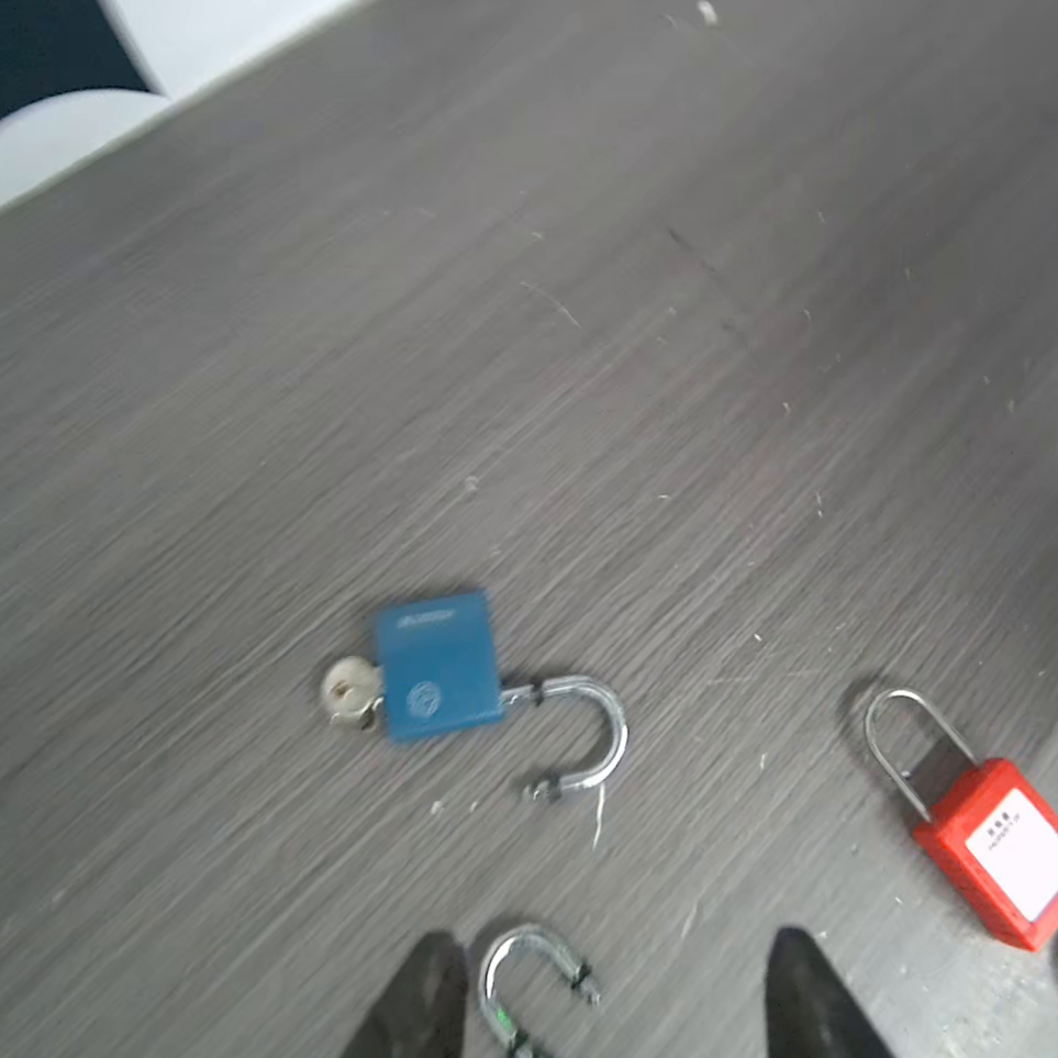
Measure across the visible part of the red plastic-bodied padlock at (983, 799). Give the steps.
Real span ≈ 4.2 cm
Edges: (926, 850), (1018, 770)
Apparent span = √((1018 − 926)² + (850 − 770)²) = 122 px
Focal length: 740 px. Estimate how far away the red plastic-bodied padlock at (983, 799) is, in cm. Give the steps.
Distance = focal length × real span ÷ apparent span = 740 × 4.2 ÷ 122 = 25.5 cm
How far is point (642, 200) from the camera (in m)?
0.340
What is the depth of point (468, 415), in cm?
30.2
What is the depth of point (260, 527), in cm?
28.1
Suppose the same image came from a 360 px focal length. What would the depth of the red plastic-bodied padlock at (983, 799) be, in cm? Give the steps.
Distance = focal length × real span ÷ apparent span = 360 × 4.2 ÷ 122 = 12.4 cm
